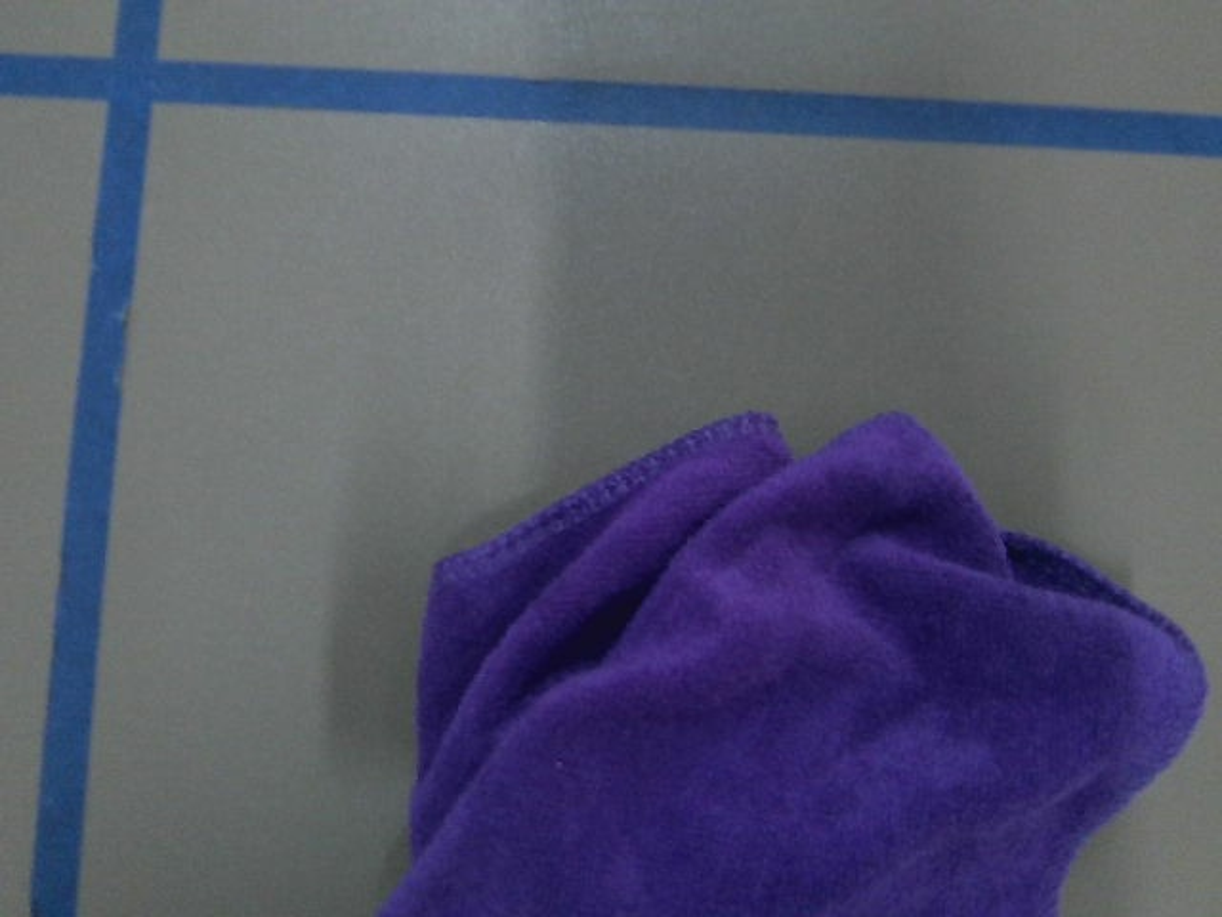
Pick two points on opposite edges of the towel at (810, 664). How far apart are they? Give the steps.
Physical size ≈ 15.9 cm
Edge pixels: (421, 664), (1201, 664)
Apparent size = 1201 - 421 = 780 px
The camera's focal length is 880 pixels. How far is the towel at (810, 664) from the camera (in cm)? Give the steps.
Distance = focal length · physical size / apparent size = 880 · 15.9 / 780 = 17.9 cm
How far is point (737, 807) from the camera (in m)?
0.167
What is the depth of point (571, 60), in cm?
21.4
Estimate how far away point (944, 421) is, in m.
0.208
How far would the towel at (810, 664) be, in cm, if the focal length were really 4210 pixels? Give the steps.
Distance = focal length · physical size / apparent size = 4210 · 15.9 / 780 = 85.8 cm
